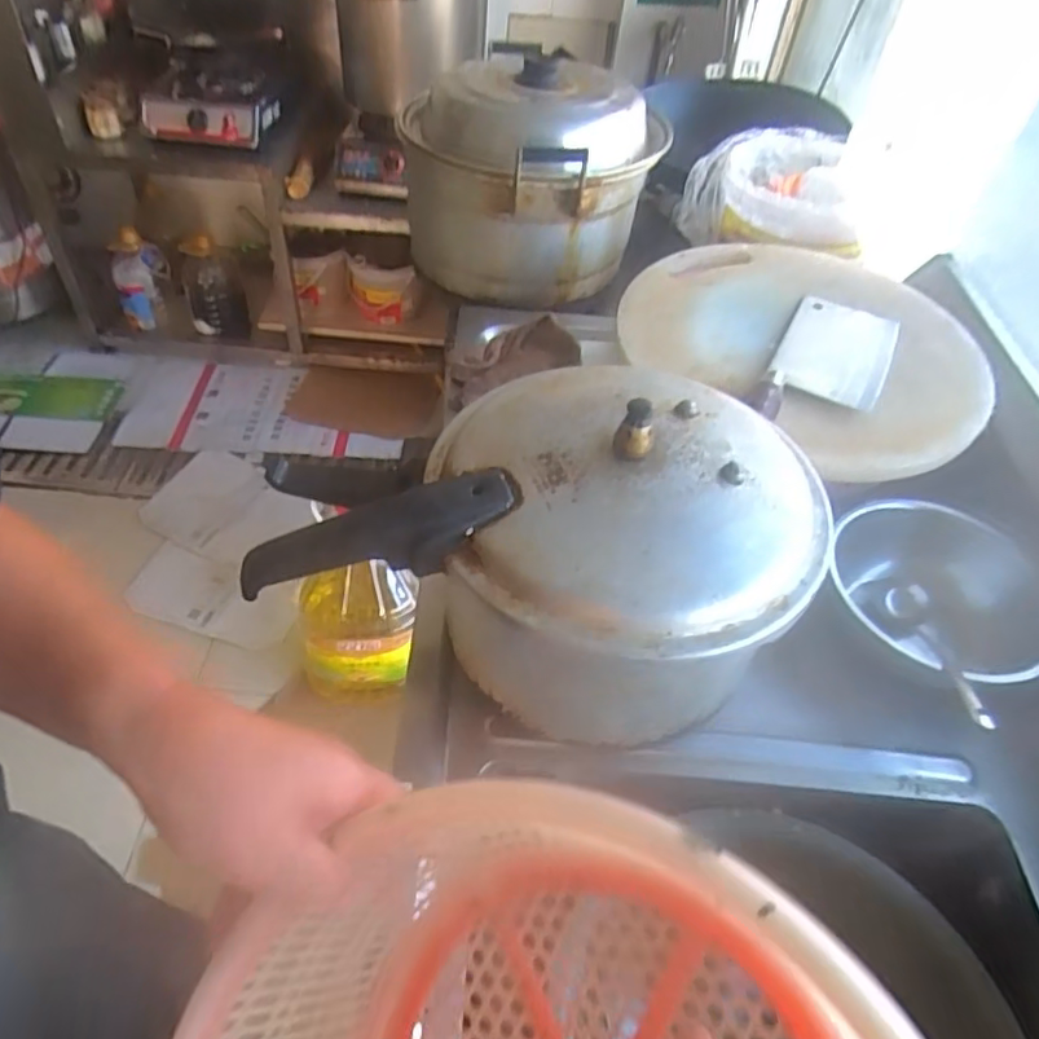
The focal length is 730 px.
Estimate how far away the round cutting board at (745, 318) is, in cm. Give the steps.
Opposite edges: (662, 259), (971, 446)
Real span ≈ 38.5 cm
Apparent span = √((971 − 662)² + (446 − 259)²) = 361 px
Distance from the camera = focal length × real span / apparent span = 730 × 38.5 / 361 = 77.9 cm
